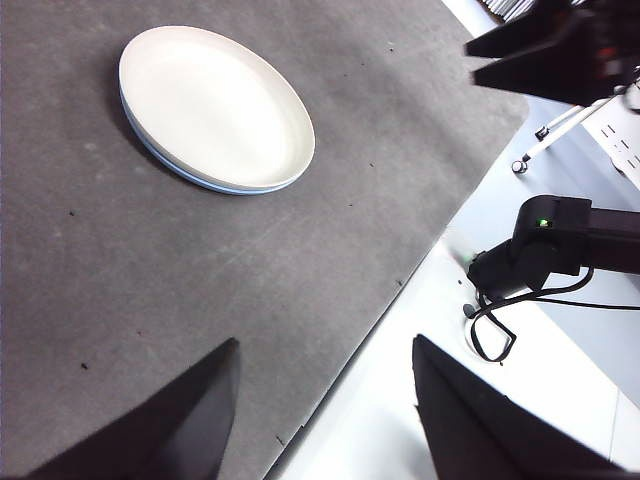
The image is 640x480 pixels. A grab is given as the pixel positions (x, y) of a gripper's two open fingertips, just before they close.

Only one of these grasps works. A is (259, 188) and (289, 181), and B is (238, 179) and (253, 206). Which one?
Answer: B

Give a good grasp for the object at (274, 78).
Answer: [[114, 145], [188, 120]]

